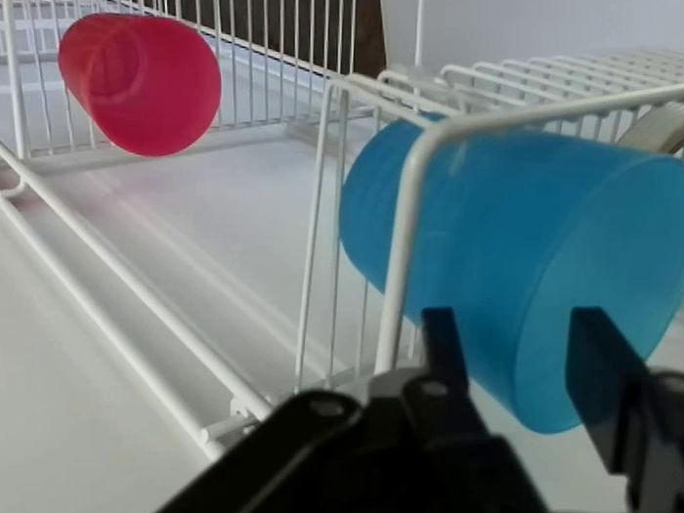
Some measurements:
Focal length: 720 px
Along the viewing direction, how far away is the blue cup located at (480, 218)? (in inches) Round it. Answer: About 7 in from the camera.
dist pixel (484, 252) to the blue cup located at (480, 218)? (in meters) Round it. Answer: About 0.01 m.
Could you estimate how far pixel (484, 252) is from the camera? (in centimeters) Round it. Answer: 18 cm, roughly.
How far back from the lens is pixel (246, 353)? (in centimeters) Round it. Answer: It's roughly 33 cm from the lens.
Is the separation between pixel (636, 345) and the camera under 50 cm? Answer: yes
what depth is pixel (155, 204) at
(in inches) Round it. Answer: Somewhere near 19 in.
